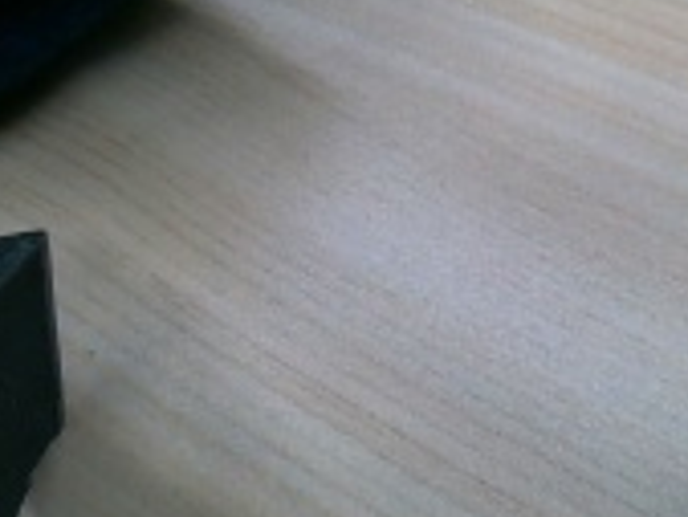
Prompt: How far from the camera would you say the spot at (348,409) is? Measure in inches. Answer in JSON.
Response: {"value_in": 4.0}

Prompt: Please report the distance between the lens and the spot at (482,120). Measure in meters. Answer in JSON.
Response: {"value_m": 0.117}

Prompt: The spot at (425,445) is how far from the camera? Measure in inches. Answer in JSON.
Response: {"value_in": 4.0}

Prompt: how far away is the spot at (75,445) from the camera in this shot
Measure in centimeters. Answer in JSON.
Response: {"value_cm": 10.2}

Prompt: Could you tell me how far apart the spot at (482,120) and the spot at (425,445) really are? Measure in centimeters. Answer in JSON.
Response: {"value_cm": 4.4}

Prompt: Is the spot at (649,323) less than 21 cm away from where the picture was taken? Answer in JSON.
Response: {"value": true}

